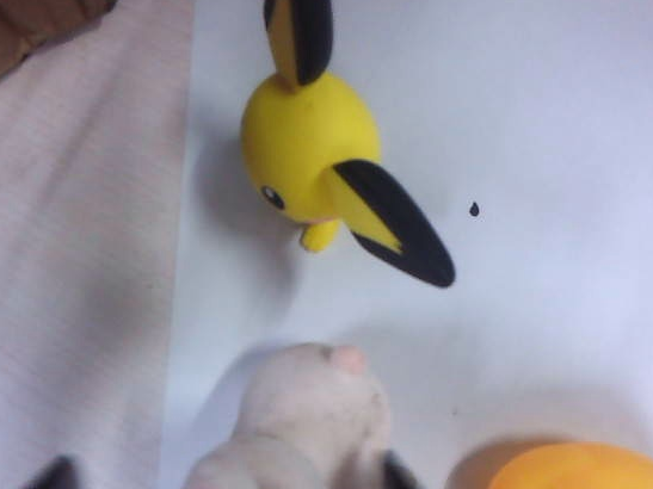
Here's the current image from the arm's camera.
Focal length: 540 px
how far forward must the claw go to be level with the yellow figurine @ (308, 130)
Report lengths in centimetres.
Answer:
That'd be 3.6 cm.
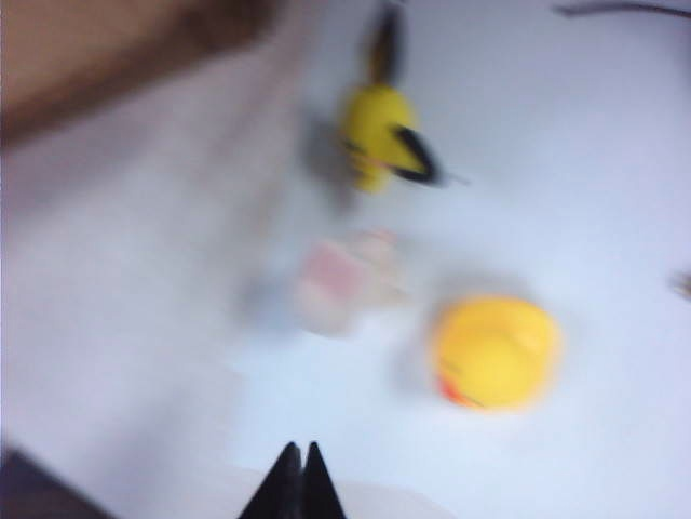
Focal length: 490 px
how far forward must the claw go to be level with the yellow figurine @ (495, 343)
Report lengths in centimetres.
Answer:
That'd be 7.2 cm.
